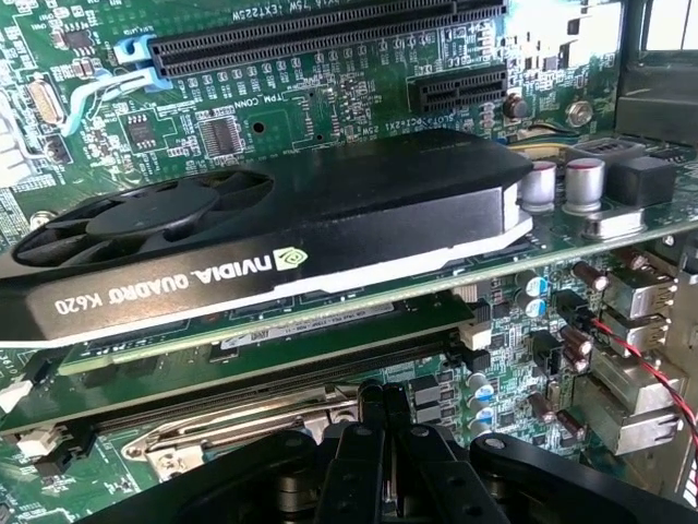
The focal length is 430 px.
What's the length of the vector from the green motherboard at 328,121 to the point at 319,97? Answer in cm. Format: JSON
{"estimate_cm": 0.7}
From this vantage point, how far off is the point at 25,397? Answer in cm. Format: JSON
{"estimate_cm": 12.2}
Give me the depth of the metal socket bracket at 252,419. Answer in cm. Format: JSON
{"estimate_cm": 16.3}
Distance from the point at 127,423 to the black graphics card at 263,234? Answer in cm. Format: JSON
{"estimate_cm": 12.8}
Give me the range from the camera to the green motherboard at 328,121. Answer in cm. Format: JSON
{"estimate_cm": 12.3}
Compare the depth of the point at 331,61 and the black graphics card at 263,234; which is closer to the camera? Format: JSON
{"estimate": "black graphics card at 263,234"}
